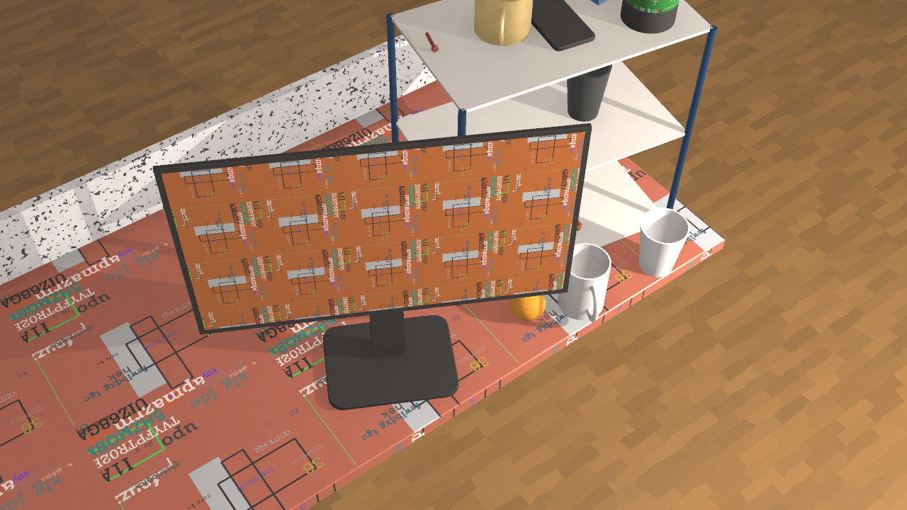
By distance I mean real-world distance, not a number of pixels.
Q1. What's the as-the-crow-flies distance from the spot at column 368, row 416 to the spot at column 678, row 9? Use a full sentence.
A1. As the crow flies, the spot at column 368, row 416 to the spot at column 678, row 9 is 0.84 m.

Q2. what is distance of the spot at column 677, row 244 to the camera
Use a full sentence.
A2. The spot at column 677, row 244 lies at roughly 1.88 m from the camera.

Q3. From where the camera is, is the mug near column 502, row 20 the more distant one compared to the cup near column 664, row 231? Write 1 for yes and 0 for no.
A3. 0

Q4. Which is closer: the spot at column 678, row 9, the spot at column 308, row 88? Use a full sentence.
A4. Looking at the spot at column 678, row 9 and the spot at column 308, row 88, what sits nearer the lens is the spot at column 678, row 9.

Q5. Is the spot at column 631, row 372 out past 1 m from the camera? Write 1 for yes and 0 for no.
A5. 1

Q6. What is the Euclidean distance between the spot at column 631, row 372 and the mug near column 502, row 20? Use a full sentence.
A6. The direct distance between the spot at column 631, row 372 and the mug near column 502, row 20 works out to 1.53 m.

